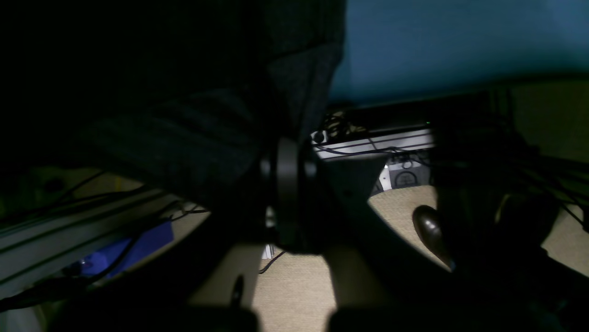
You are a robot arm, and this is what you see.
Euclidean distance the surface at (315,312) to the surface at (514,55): 1.111 metres.
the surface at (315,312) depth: 1.036 metres.
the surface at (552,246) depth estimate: 0.947 metres.
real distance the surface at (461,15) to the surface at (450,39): 0.014 metres.
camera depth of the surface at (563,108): 0.787 metres.
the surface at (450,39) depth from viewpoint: 0.153 metres.
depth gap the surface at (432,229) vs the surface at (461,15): 0.706 metres.
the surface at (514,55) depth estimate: 0.147 metres.
